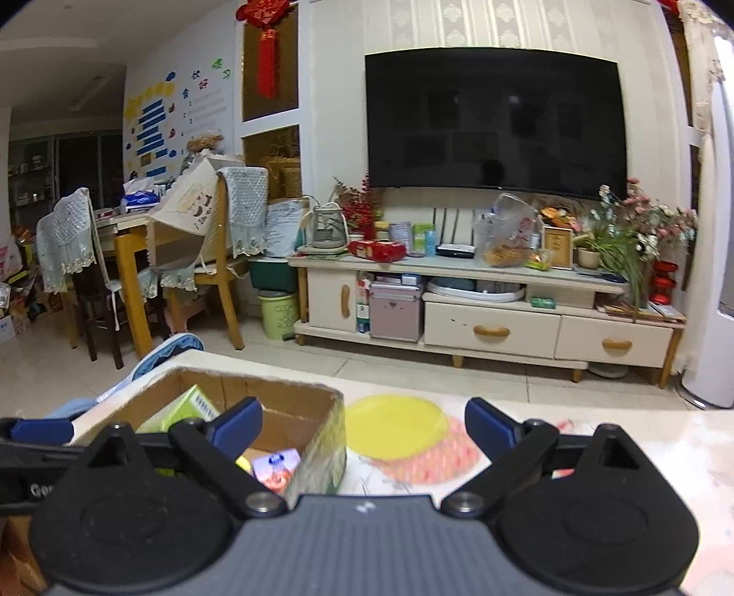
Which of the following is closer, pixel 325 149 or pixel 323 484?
pixel 323 484

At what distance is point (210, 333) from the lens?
161.6 centimetres

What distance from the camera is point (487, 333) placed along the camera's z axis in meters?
1.15

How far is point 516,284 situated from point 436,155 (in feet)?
1.99

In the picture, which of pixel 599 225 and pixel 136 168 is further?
pixel 136 168

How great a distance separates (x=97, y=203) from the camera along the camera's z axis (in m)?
2.82

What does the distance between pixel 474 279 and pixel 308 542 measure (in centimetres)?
123.5

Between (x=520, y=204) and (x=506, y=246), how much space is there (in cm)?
15.8

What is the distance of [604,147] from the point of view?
979 mm

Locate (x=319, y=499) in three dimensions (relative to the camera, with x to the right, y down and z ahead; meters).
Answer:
(-0.009, 0.032, 0.055)

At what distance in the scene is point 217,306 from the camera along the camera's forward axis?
185.6cm

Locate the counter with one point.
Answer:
(658, 451)

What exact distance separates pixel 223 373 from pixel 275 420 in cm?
7.0

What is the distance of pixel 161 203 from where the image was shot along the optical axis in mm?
1097

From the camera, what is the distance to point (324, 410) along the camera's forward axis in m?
0.29

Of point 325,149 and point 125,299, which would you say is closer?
point 125,299

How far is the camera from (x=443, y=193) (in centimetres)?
132.9

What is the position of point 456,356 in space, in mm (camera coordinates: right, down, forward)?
(339, 136, 1246)
